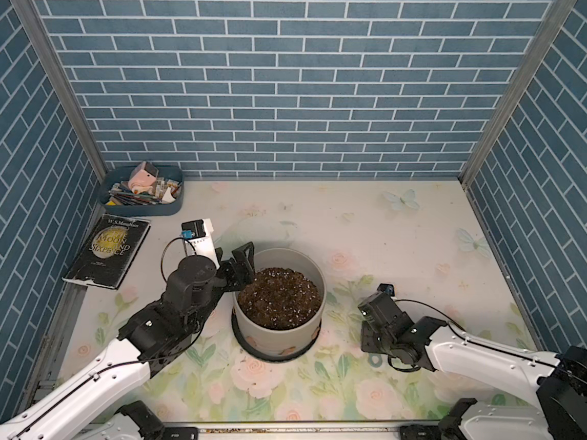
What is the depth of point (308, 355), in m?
0.872
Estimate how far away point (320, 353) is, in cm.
87.8
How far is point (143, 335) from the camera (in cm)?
53.8
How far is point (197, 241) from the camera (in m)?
0.639
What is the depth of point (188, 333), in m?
0.555
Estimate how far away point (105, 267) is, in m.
1.009
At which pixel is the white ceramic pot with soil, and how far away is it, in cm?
(282, 313), 82.7 cm
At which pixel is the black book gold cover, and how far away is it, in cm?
(108, 250), 103.5 cm
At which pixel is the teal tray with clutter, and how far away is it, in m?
(143, 187), 1.130 m
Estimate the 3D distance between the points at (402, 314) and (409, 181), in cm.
69.6
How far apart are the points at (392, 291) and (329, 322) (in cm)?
18.9
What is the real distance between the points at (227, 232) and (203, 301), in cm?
54.1
